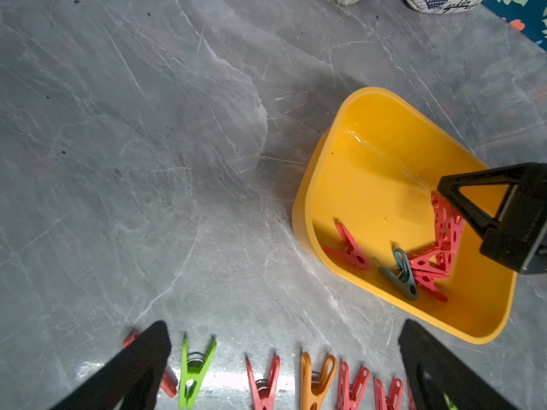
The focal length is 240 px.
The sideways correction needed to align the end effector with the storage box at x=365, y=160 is 8.9 centimetres right.
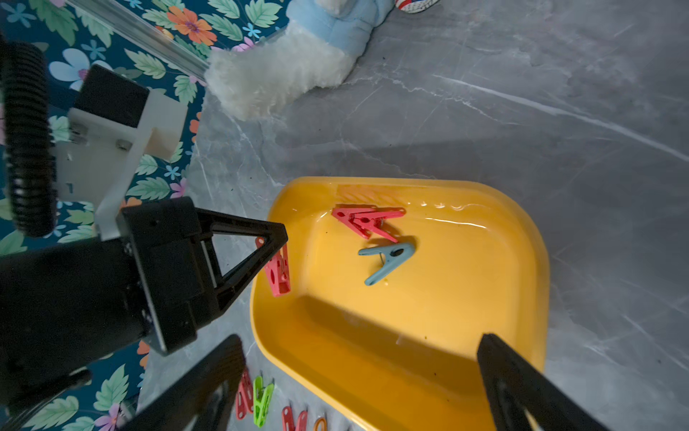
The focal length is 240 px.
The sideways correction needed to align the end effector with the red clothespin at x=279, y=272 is 7.2 centimetres left.
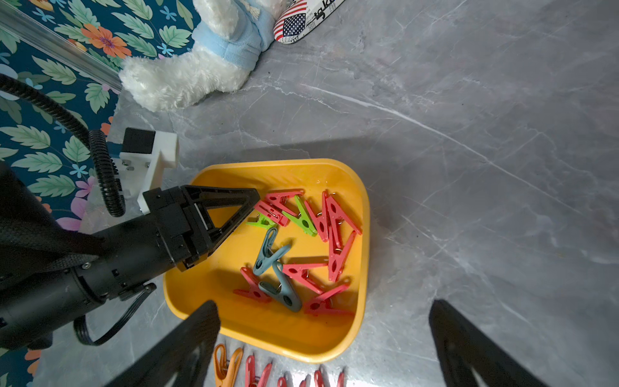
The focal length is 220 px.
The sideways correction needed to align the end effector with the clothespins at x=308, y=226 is 1.4 centimetres left.
